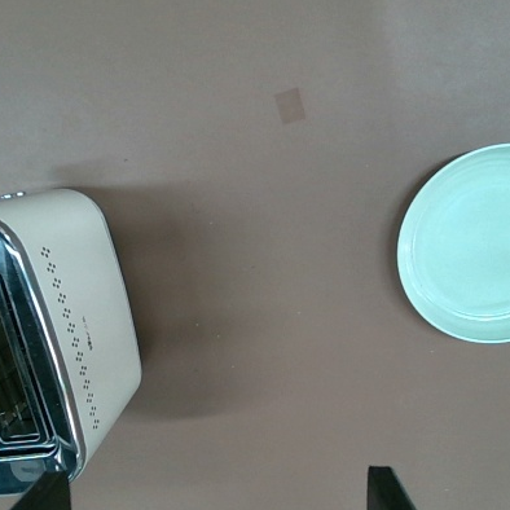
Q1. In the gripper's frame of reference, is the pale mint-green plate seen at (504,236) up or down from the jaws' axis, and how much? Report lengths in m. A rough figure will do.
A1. 0.09 metres up

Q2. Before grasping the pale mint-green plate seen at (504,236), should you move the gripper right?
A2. yes

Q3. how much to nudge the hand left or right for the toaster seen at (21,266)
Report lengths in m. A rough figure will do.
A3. 0.16 metres to the left

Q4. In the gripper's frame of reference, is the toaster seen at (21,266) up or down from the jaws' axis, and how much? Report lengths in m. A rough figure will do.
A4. 0.06 metres up

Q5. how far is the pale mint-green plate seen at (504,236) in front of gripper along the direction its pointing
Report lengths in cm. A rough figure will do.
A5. 35 centimetres

